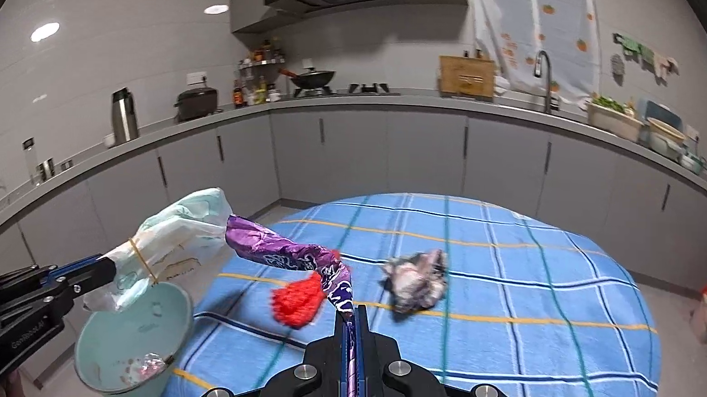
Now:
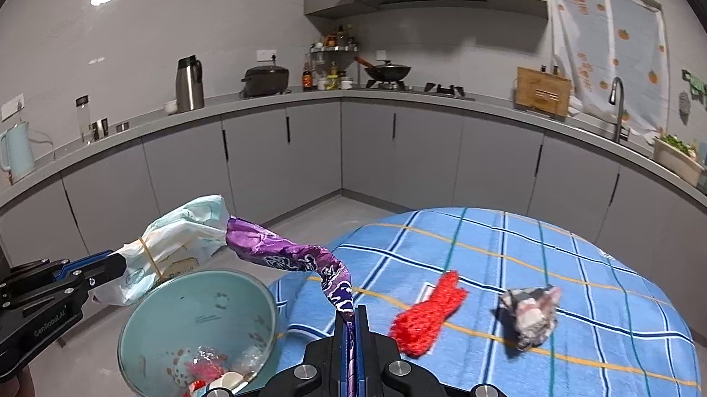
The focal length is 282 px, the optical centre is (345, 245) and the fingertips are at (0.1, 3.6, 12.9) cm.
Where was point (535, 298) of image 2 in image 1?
[414, 262]
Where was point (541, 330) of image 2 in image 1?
[419, 290]
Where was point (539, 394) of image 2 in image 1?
[429, 354]
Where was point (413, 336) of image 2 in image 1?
[289, 308]
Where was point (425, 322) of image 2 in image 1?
[300, 295]
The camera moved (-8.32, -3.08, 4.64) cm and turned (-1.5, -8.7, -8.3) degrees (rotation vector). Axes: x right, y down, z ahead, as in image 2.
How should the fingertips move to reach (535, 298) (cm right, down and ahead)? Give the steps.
In image 1: (414, 262)
Lens distortion: too large to triangulate
Depth ≈ 24.5 cm
Right of the camera ≈ 20.1 cm
Down from the camera ≈ 5.6 cm
From the fingertips = (right, down, depth) − fingertips = (20.1, 5.6, 24.5) − (0.1, 3.6, 12.9) = (20.0, 2.0, 11.6) cm
Would the fingertips close on that exact spot? no
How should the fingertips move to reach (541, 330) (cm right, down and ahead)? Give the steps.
In image 1: (419, 290)
Lens distortion: too large to triangulate
Depth ≈ 21.6 cm
Right of the camera ≈ 19.0 cm
Down from the camera ≈ 8.2 cm
From the fingertips = (right, down, depth) − fingertips = (19.0, 8.2, 21.6) − (0.1, 3.6, 12.9) = (18.9, 4.6, 8.7) cm
Would the fingertips close on that exact spot? no
